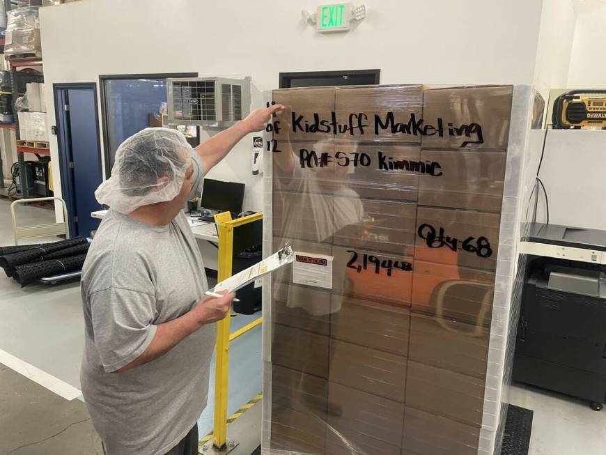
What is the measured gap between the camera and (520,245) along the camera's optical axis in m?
1.62

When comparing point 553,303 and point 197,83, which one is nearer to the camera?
point 553,303

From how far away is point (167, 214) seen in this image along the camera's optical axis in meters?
1.36

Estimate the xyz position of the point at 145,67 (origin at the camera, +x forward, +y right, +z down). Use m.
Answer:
(4.81, -1.71, -1.74)

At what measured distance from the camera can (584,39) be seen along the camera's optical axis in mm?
3678

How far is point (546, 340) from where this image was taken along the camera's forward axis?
109 inches

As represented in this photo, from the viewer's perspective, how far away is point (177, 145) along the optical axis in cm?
137

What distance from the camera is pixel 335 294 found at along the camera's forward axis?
5.16 ft

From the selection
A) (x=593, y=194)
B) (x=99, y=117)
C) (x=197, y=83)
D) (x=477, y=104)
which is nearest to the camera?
(x=477, y=104)

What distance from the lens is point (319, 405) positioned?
1697 millimetres

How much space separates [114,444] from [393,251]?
107cm

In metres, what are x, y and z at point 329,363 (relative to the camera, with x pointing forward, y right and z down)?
(1.64, 0.10, 0.50)

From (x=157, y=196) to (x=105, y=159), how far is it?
15.4ft

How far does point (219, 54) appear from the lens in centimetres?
421

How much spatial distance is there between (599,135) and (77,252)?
4.94 meters

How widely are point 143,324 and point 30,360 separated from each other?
2526mm

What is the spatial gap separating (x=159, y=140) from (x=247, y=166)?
2981mm

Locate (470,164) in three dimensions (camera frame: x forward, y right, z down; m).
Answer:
(1.28, 0.49, -0.18)

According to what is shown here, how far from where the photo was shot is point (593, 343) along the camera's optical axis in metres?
2.63

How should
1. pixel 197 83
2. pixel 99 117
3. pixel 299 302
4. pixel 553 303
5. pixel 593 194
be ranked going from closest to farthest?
pixel 299 302 < pixel 553 303 < pixel 593 194 < pixel 197 83 < pixel 99 117

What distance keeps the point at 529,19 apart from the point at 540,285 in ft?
5.37

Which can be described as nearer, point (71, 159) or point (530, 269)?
point (530, 269)

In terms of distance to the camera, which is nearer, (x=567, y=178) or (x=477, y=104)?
(x=477, y=104)
